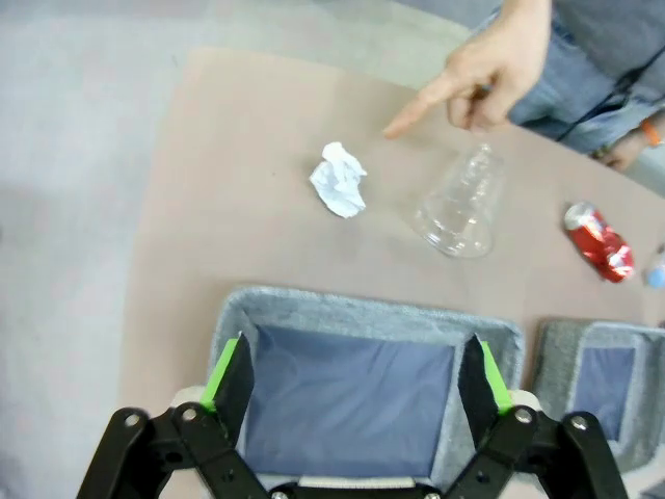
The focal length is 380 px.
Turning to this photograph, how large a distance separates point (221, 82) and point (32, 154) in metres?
1.239

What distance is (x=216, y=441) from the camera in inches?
3.34

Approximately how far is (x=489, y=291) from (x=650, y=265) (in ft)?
1.271

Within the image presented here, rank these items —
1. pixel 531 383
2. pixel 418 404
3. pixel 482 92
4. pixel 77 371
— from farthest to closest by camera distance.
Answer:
pixel 77 371 → pixel 531 383 → pixel 418 404 → pixel 482 92

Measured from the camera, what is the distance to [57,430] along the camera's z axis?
99.4 cm

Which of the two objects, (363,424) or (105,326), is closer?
(363,424)

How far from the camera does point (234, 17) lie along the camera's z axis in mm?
1277

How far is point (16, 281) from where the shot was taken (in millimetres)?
1016

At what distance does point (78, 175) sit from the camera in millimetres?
1099

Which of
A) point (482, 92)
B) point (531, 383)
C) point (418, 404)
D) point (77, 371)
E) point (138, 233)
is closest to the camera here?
point (482, 92)

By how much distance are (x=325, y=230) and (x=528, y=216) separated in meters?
0.267

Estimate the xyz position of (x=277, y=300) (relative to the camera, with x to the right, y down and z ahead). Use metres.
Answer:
(-0.049, 0.039, 0.313)

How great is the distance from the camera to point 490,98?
11.56 inches

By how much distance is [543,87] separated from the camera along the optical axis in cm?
51.9

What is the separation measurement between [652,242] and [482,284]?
412mm

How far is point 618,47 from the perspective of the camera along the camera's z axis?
358 millimetres

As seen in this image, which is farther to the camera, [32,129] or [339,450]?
[32,129]

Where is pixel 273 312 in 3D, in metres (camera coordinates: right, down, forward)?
(-0.058, 0.055, 0.347)

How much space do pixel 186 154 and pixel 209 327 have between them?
0.180 m

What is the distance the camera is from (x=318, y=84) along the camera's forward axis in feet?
1.327

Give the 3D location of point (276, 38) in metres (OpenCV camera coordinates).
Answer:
(-0.232, -0.841, 1.303)

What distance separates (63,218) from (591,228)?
1451 millimetres

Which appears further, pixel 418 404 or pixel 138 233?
pixel 418 404
